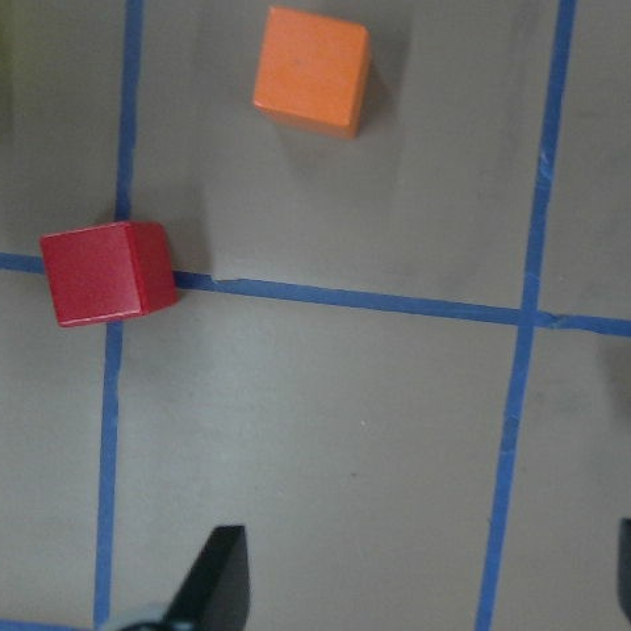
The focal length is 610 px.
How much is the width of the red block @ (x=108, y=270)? 6.4 centimetres.
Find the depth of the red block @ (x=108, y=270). 31.4 centimetres.
